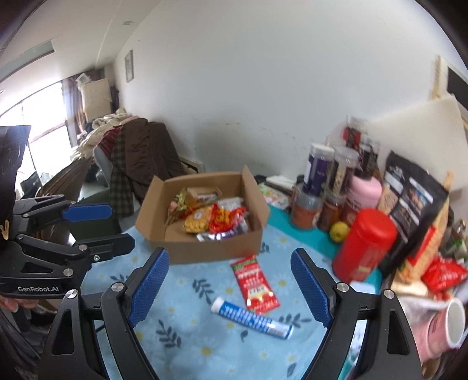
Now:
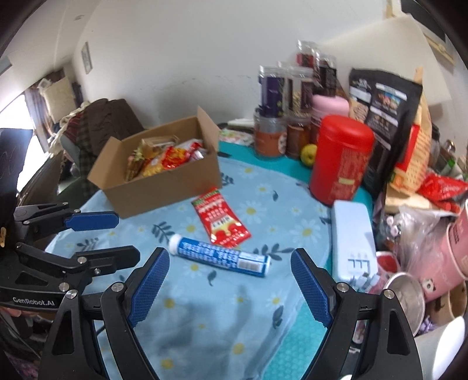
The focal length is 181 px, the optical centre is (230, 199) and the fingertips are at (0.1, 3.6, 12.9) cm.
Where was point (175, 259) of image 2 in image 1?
[214, 317]
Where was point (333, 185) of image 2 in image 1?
[352, 270]
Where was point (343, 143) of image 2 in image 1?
[369, 241]
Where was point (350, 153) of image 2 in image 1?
[373, 250]
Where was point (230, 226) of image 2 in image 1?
[264, 295]
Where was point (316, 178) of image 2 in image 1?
[340, 259]
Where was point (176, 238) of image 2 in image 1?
[219, 302]
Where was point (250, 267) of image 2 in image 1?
[277, 333]
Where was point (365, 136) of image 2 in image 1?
[388, 237]
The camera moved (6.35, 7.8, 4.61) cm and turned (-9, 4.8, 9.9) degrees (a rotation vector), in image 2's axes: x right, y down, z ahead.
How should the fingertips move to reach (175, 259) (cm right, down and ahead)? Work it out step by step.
In image 1: (214, 317)
Lens distortion: too large to triangulate
Depth: about 26.1 cm
Right of the camera: about -8.6 cm
Down from the camera: about 9.3 cm
Offset = (right, down, depth) - fingertips = (-8.6, 9.3, 26.1) - (0.1, 3.6, 12.9) = (-8.7, 5.7, 13.2) cm
Is that point where the fingertips would close? no
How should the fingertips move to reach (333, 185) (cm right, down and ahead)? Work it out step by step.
In image 1: (352, 270)
Lens distortion: too large to triangulate
Depth: about 27.3 cm
Right of the camera: about 17.5 cm
Down from the camera: about -2.4 cm
Offset = (right, down, depth) - fingertips = (17.5, -2.4, 27.3) - (0.1, 3.6, 12.9) = (17.4, -6.0, 14.4) cm
Is that point where the fingertips would close? no
